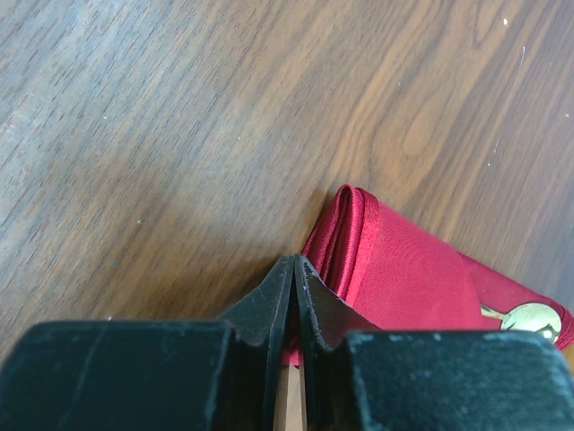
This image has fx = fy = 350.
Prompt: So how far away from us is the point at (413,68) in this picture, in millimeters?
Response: 178 mm.

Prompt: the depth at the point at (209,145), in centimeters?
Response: 13.0 cm.

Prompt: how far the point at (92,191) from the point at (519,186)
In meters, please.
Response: 0.258 m.

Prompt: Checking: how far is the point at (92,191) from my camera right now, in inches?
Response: 4.4 in.

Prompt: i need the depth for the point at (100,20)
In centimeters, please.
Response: 10.8 cm.

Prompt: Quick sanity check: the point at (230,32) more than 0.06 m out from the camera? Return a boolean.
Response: True

